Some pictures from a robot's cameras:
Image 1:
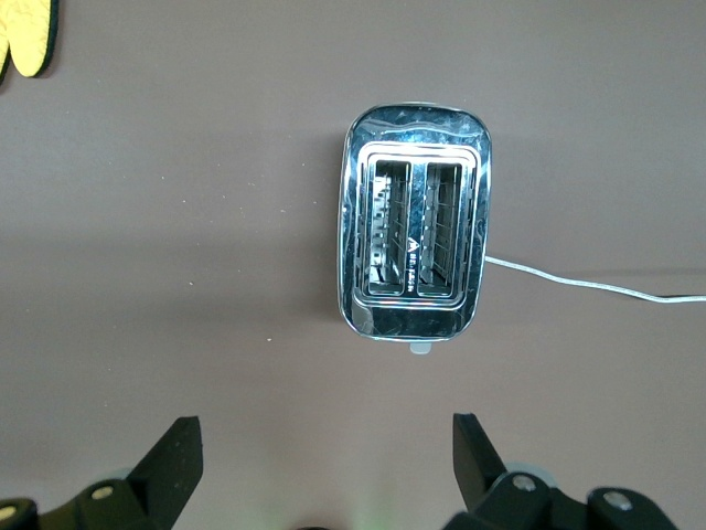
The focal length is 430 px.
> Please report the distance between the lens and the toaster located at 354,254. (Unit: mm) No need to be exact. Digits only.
442
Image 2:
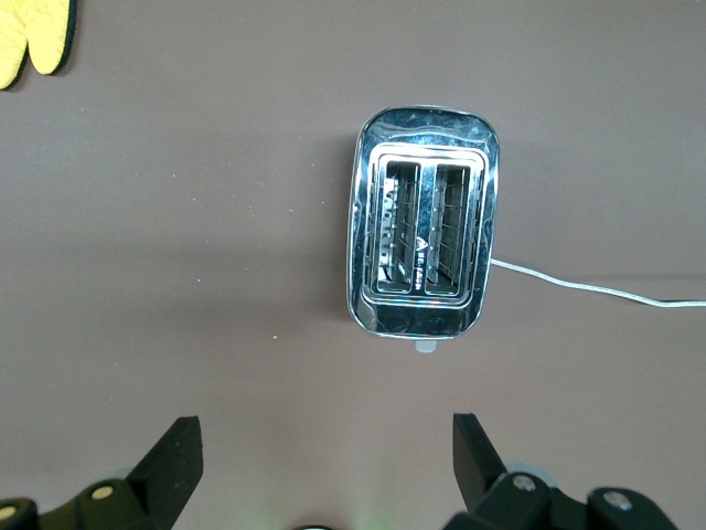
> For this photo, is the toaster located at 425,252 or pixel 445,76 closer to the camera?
toaster located at 425,252
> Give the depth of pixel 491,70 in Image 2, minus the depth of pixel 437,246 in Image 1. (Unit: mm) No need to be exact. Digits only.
81
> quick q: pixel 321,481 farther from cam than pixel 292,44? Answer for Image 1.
yes
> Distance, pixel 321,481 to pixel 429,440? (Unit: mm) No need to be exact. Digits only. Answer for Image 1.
188
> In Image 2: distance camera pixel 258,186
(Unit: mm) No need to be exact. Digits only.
613
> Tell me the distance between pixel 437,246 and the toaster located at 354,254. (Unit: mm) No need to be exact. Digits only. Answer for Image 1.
118
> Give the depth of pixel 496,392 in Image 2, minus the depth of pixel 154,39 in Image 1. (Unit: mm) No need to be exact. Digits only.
102
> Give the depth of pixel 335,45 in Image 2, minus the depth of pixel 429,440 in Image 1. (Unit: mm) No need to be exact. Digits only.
-92
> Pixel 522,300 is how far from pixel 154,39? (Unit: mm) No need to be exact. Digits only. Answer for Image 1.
631
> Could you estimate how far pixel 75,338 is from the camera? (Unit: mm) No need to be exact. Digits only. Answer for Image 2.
648
